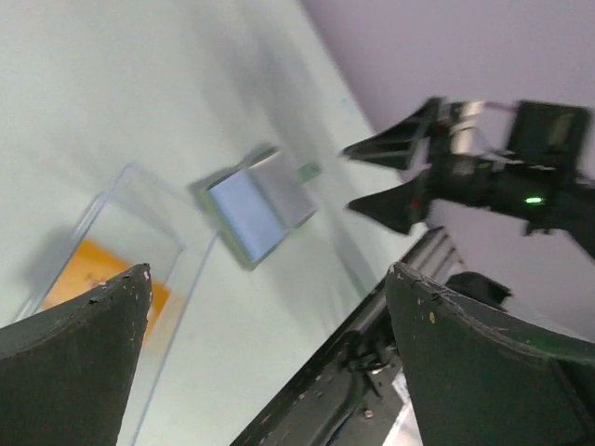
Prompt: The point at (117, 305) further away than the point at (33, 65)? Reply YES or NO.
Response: NO

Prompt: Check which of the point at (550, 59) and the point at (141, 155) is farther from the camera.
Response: point at (550, 59)

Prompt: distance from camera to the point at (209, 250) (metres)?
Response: 0.410

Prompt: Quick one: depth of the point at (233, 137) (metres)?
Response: 0.495

